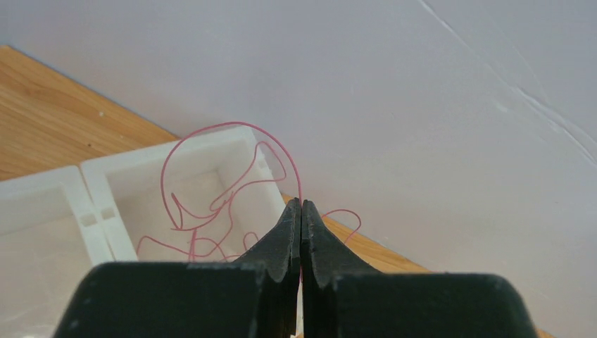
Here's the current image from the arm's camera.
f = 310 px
Query: Estimate depth: the spot at pixel (x=244, y=237). Measure in mm. No need to be exact. Leave out the unit.
Result: 276
Query: If you measured straight from the spot at pixel (x=271, y=60) to the spot at pixel (x=402, y=113) with a ruler, what would you get? Measure in mm. No need to be exact. Leave out the unit.
Result: 89
Query: I want to know how far the spot at pixel (x=122, y=49) is from the camera. Measure in mm. No need to be exact. Leave out the unit.
Result: 216
Query: Could you figure out which of the spot at pixel (x=402, y=113) and the spot at pixel (x=225, y=140) is farther away?
Result: spot at pixel (x=225, y=140)
Query: Does the gap between the lens and the spot at pixel (x=173, y=171) exceed 400 mm? Answer yes or no.
Result: No
Query: camera to the spot at pixel (x=93, y=233) distance pls
Measure in mm. No need to be exact. Leave out the unit.
Result: 172
Query: How far away does the spot at pixel (x=271, y=60) sit from the point where this was shot? Measure in mm. No need to be exact. Leave out the unit.
Result: 188
Query: need distance the spot at pixel (x=122, y=49) to the spot at pixel (x=244, y=237)
Measure in mm. No need to be exact. Leave out the unit.
Result: 176
